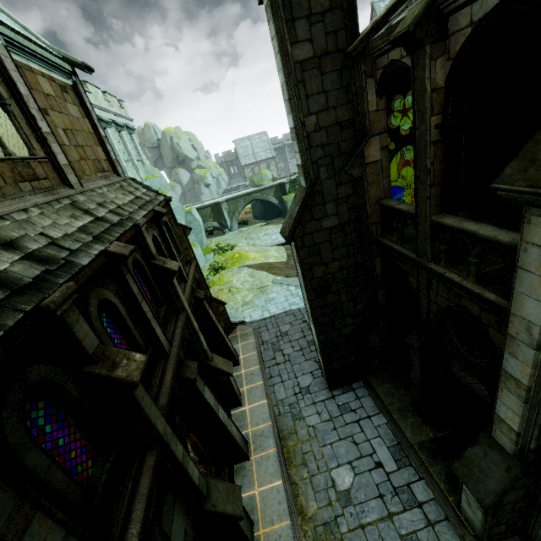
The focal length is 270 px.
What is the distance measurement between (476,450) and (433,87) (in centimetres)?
809

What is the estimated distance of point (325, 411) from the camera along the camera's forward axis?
11469 mm

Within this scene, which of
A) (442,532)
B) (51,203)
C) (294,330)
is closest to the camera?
(51,203)

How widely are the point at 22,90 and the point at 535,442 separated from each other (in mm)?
14215

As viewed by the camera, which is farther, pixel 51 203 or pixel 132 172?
pixel 132 172

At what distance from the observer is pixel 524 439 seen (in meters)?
5.43

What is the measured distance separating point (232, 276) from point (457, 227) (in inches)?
787

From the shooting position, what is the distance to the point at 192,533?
20.2 ft

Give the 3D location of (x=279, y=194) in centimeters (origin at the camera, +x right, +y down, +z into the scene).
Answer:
(126, -1072, 3834)

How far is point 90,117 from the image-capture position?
10766 millimetres

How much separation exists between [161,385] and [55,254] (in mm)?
3934

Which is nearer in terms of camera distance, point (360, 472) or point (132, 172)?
point (360, 472)

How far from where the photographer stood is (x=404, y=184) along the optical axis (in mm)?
37094

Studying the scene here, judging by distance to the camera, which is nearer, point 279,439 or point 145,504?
point 145,504

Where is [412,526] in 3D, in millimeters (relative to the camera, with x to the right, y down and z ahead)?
(4069, 7304, 7727)

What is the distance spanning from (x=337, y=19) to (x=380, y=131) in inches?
117

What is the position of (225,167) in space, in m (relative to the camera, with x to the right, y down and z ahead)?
(-11.65, -26.46, 69.69)

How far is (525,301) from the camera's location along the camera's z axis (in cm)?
434

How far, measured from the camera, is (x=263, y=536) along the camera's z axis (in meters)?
8.15

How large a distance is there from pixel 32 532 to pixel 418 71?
929 cm

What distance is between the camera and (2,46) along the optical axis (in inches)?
267

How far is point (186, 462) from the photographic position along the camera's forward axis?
6.34 metres

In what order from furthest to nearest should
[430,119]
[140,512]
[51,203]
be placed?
[51,203]
[430,119]
[140,512]
